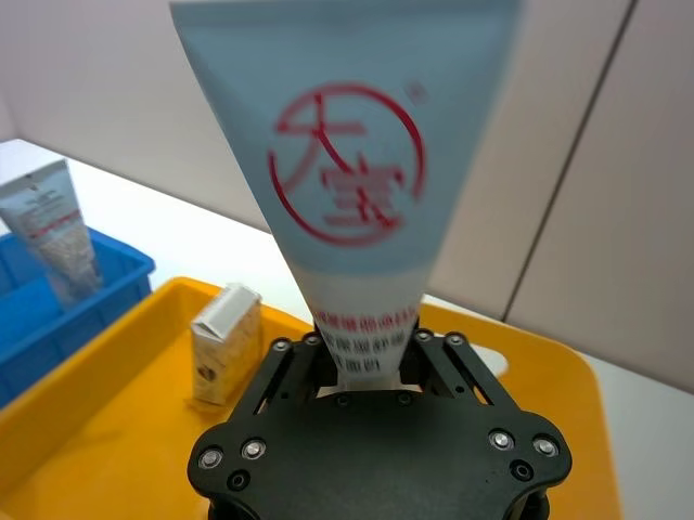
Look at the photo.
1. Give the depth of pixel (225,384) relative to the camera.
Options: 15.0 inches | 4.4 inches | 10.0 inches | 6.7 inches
15.0 inches
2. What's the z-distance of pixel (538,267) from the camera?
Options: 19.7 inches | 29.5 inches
19.7 inches
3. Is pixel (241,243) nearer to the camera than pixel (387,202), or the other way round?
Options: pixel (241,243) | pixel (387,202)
pixel (387,202)
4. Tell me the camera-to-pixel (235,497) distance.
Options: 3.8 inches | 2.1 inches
3.8 inches
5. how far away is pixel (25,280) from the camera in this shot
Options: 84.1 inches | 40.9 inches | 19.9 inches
19.9 inches
